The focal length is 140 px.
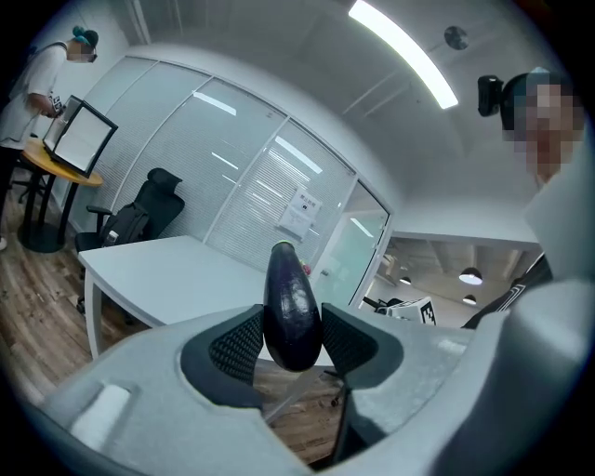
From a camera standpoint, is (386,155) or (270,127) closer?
(270,127)

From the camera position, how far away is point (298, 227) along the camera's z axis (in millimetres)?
1513

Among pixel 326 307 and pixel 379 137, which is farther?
pixel 379 137

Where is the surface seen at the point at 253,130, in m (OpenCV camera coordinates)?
(-0.458, -1.138, 1.274)

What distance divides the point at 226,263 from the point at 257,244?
397 millimetres

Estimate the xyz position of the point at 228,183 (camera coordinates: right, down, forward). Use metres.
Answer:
(-0.654, -0.508, 1.239)

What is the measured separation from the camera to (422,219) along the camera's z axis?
1.776m

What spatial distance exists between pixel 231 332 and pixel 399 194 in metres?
2.938

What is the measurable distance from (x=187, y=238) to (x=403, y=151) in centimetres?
348.0

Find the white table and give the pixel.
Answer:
(158,266)

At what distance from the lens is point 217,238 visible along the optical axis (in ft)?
4.040

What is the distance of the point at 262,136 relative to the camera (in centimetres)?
131.3

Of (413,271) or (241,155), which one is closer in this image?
(241,155)

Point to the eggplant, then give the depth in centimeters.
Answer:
(291, 308), 9.7 centimeters

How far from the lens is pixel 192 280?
559 mm

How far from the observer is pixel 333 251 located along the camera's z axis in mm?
1743

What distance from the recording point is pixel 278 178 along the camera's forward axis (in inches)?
55.35

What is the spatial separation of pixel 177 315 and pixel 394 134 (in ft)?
10.910

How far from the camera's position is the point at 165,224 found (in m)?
0.890
